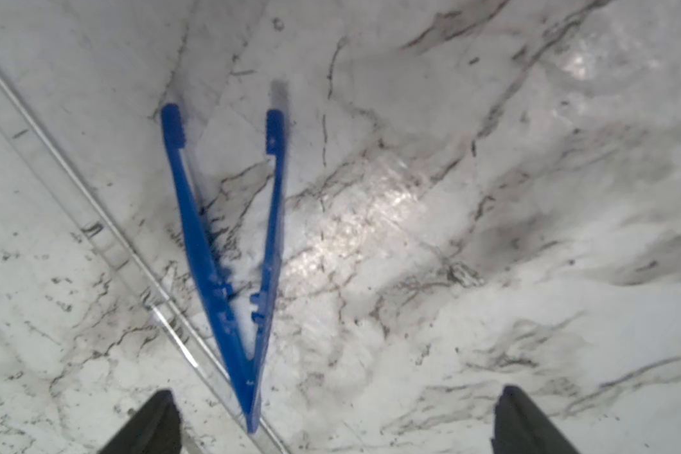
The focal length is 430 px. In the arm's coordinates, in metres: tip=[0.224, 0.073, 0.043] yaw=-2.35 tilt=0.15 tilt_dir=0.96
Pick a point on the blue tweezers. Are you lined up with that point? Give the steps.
Blue tweezers: at (203, 260)
Going straight down, the gripper lands at: (341, 305)
Error right in the image ≈ -0.035 m
Error up in the image ≈ 0.017 m
Image right, in the arm's axes = (cos(yaw), sin(yaw)) = (cos(-2.35), sin(-2.35)) = (-0.703, -0.711)
Image up, in the arm's axes = (-sin(yaw), cos(yaw)) = (0.711, -0.703)
Move = error right × image right + error up × image up = -0.035 × (-0.703, -0.711) + 0.017 × (0.711, -0.703) = (0.037, 0.013) m
Goal = tip + move = (0.224, 0.073) + (0.037, 0.013) = (0.261, 0.086) m
Length of the move = √(0.037² + 0.013²) = 0.039 m
Lined up (within 0.02 m)? 0.039 ≥ 0.02, so no
